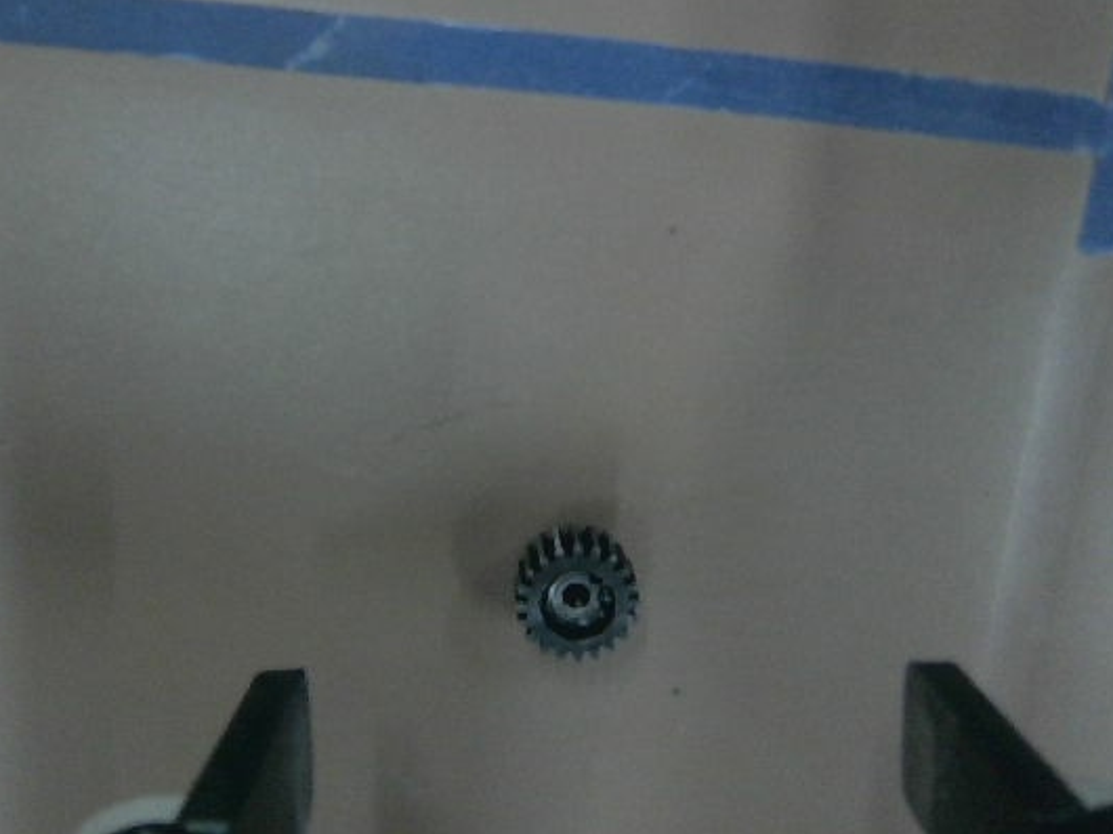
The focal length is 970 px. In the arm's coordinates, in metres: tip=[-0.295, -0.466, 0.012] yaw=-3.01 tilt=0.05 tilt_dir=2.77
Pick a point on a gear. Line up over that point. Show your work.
Gear: pixel (576, 593)
Going straight down, the gripper lands at: (591, 650)
Offset right in the picture ≈ -0.002 m
Offset up in the picture ≈ 0.008 m
Picture right, in the arm's axes = (cos(yaw), sin(yaw)) = (cos(-3.01), sin(-3.01)) = (-0.991, -0.131)
Picture up, in the arm's axes = (-sin(yaw), cos(yaw)) = (0.131, -0.991)
Move = offset right × picture right + offset up × picture up = -0.002 × (-0.991, -0.131) + 0.008 × (0.131, -0.991) = (0.003, -0.008) m
Goal = tip + move = (-0.295, -0.466) + (0.003, -0.008) = (-0.292, -0.474) m
Distance to move = √(0.003² + (-0.008)²) = 0.009 m
Already lined up (within 0.02 m)? 0.009 < 0.02, so yes
